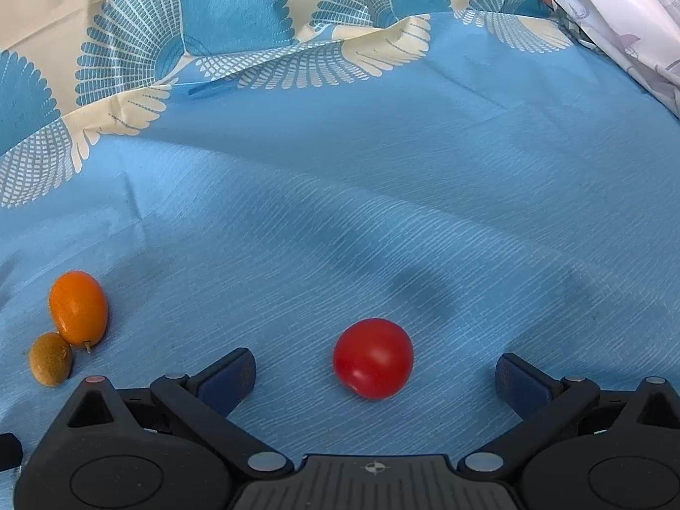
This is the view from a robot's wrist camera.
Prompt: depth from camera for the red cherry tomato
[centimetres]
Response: ~12.8 centimeters

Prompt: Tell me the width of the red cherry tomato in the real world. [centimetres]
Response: ~3.0 centimeters

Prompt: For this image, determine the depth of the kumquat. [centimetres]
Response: ~13.7 centimeters

